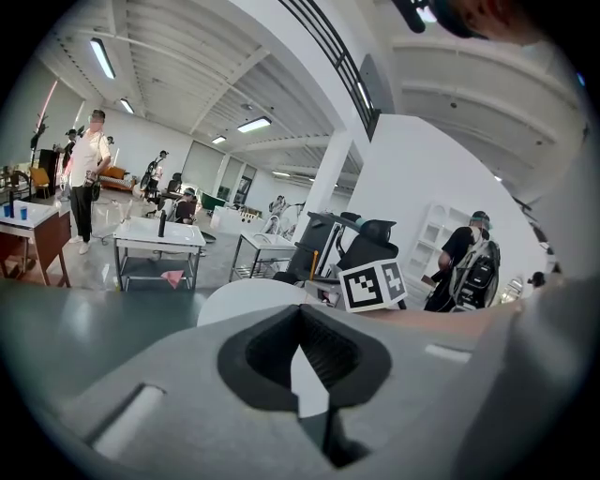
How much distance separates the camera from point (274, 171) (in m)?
5.050

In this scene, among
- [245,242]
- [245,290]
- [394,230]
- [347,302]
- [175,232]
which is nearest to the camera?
[347,302]

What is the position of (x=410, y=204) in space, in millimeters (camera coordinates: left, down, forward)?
(-1816, -541, 1960)

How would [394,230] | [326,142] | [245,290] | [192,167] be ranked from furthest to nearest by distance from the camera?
[192,167], [326,142], [394,230], [245,290]

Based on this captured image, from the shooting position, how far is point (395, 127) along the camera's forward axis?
2.104m

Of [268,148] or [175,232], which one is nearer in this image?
[175,232]

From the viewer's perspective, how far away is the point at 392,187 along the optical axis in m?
2.150

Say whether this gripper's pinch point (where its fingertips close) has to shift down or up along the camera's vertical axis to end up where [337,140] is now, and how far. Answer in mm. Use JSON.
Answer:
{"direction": "up", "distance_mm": 1501}

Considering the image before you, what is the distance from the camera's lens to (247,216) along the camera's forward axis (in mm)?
4056

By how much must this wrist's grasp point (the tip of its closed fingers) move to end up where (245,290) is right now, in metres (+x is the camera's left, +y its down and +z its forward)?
(0.205, 0.136, 0.365)

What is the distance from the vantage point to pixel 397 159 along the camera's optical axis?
6.858ft

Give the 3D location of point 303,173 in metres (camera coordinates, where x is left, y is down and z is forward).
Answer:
(-0.129, -2.386, 5.024)

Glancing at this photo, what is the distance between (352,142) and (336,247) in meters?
1.875

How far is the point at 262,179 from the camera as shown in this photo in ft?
16.608

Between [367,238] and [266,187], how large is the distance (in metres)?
5.007

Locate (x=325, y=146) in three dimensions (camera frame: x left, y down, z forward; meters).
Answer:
(-0.545, -1.914, 2.654)

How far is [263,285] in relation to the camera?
21.65 inches

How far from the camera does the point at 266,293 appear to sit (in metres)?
0.510

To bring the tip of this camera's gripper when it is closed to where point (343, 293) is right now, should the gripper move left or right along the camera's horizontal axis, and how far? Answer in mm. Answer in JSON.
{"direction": "right", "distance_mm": 59}

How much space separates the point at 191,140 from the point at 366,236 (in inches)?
252.47

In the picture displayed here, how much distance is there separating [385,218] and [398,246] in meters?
0.506

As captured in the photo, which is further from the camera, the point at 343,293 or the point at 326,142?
the point at 326,142

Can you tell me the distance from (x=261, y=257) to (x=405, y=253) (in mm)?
2164

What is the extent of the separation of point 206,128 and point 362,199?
5105 mm

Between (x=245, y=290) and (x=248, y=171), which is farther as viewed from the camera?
(x=248, y=171)

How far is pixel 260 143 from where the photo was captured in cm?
382.2

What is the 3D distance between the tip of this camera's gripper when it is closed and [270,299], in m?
0.429
